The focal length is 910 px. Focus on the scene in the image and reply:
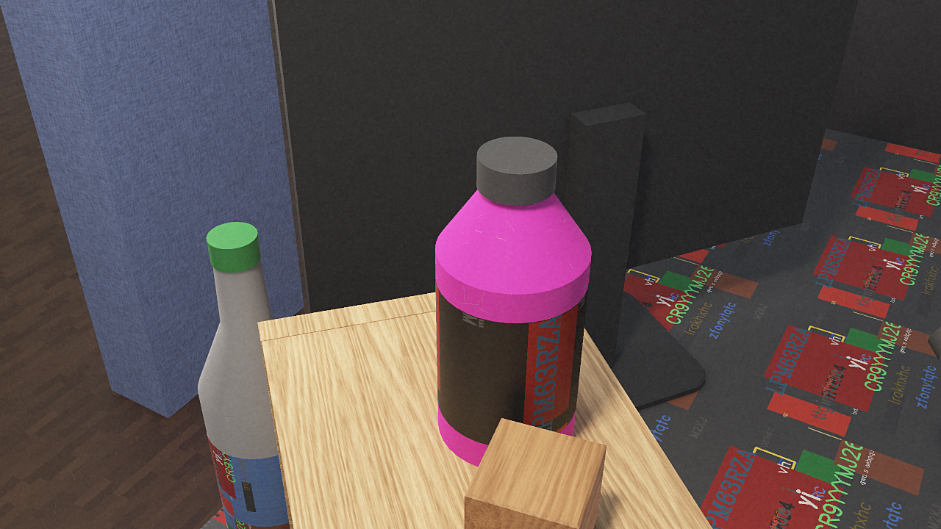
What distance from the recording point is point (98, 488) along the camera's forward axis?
73.50 inches

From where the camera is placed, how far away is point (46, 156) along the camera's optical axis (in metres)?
1.753

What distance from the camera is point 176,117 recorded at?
70.15 inches

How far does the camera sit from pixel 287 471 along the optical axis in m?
0.391

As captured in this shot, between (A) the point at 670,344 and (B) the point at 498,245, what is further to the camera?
(A) the point at 670,344

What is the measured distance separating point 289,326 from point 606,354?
0.465 meters

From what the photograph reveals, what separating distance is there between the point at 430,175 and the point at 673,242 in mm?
278

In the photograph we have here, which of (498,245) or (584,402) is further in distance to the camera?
(584,402)

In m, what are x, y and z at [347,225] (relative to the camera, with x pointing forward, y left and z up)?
(0.709, 0.096, 0.031)

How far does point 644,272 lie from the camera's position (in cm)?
104.1

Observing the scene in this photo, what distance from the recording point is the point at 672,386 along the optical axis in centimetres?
86.9

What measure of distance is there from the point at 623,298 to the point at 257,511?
490 millimetres

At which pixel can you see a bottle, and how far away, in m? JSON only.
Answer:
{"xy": [509, 301], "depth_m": 0.340}

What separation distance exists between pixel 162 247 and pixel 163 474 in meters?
0.473

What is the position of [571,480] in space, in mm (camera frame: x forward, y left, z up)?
(333, -37, -79)

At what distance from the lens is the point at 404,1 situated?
630 mm

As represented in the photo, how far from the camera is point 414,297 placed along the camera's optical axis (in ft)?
1.620

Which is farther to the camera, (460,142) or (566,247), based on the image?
(460,142)
